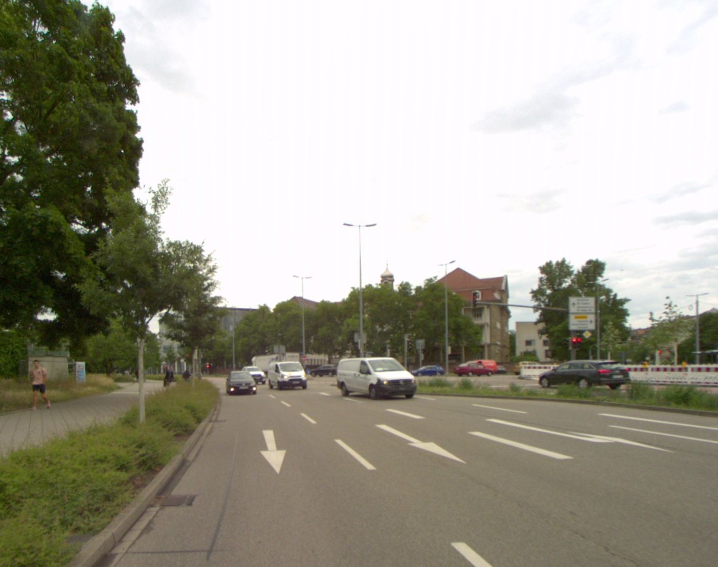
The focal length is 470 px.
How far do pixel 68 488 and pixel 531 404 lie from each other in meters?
16.3

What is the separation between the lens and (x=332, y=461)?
25.9ft

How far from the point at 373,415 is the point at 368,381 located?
5.79 metres

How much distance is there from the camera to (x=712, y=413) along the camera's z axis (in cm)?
1306

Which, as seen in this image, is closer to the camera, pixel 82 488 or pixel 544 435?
pixel 82 488

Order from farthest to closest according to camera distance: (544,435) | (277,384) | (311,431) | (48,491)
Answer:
(277,384), (311,431), (544,435), (48,491)

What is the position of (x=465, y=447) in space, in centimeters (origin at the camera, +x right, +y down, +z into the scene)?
(201, 319, 927)

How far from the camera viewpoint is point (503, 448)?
9.07 metres

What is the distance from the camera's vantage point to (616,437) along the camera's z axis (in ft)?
33.9

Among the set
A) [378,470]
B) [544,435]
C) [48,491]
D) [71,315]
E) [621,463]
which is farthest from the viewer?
[71,315]

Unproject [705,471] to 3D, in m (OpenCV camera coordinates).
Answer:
(4.79, 2.71, 7.32)

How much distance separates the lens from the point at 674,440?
32.5ft

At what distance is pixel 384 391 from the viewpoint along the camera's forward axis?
20.4 m

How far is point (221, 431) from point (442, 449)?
5.92m

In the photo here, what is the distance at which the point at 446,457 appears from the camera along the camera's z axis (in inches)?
327

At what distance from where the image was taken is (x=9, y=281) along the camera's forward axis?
14244 millimetres

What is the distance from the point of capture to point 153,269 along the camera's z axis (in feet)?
28.8

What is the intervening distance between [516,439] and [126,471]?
8.06 meters

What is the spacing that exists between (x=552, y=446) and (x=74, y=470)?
8.46 metres

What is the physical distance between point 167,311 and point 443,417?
8.97 m

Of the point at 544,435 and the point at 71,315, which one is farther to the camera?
the point at 71,315

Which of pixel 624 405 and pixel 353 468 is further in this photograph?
pixel 624 405

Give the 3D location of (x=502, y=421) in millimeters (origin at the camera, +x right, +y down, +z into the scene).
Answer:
(3767, 3753, 13163)
